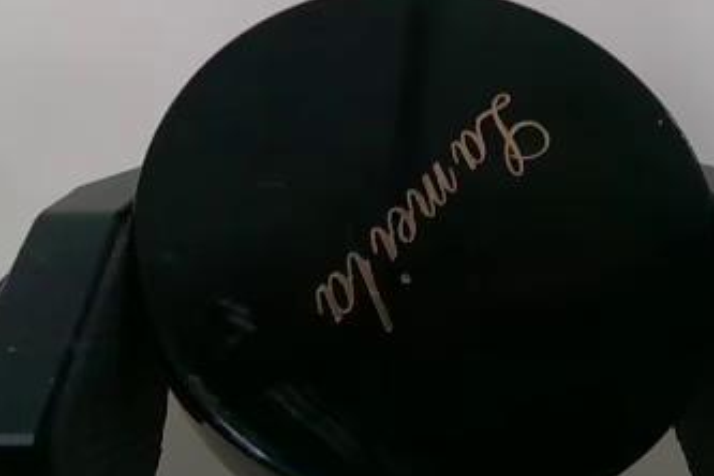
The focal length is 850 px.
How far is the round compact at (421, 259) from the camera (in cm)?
7.6
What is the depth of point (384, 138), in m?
0.076
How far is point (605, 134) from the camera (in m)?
0.077
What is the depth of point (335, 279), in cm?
7.0
